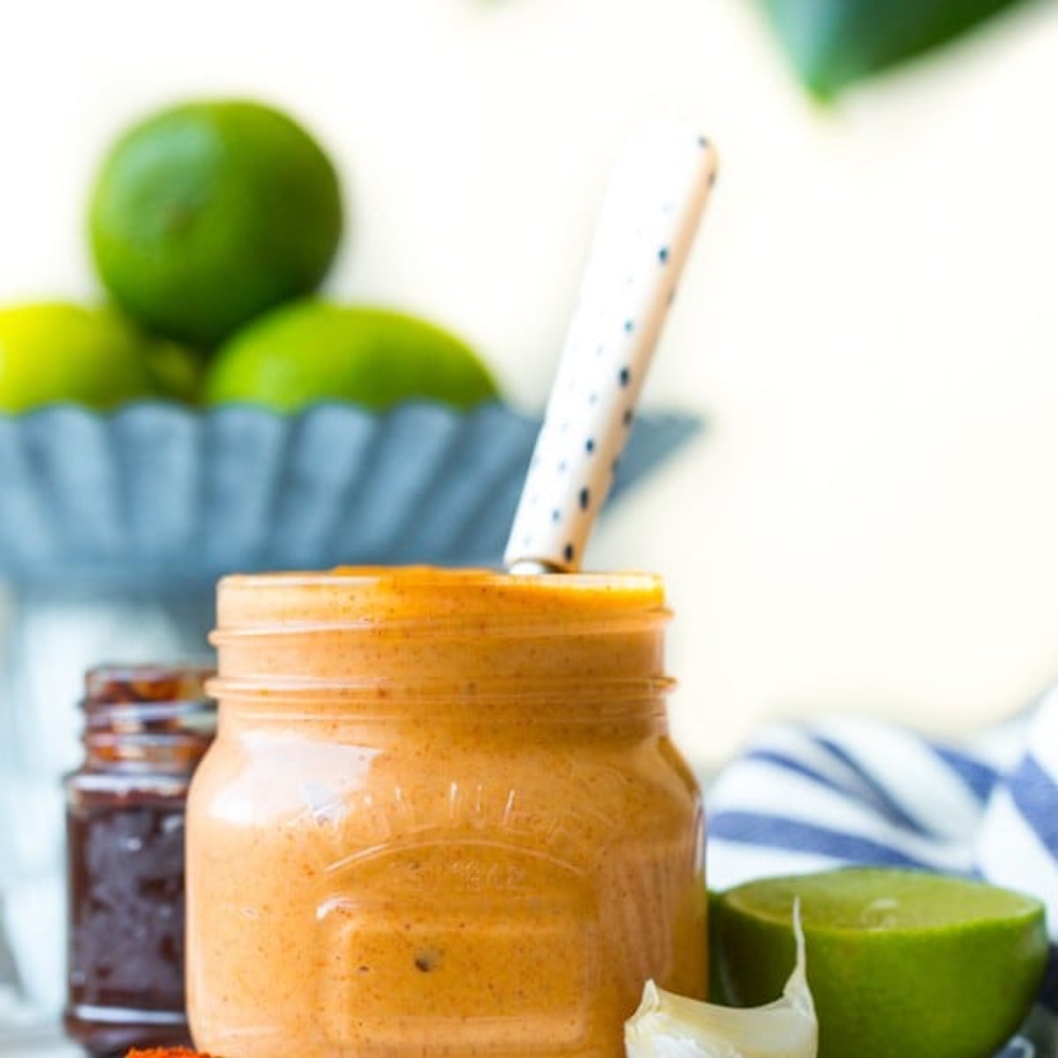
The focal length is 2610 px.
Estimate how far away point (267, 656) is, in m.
0.40
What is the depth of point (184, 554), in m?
0.49
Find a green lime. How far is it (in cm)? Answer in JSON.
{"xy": [344, 360], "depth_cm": 49.4}
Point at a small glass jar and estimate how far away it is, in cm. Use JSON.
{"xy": [131, 856], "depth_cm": 44.3}
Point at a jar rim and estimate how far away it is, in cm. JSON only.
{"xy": [432, 598], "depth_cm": 38.3}
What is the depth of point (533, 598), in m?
0.39
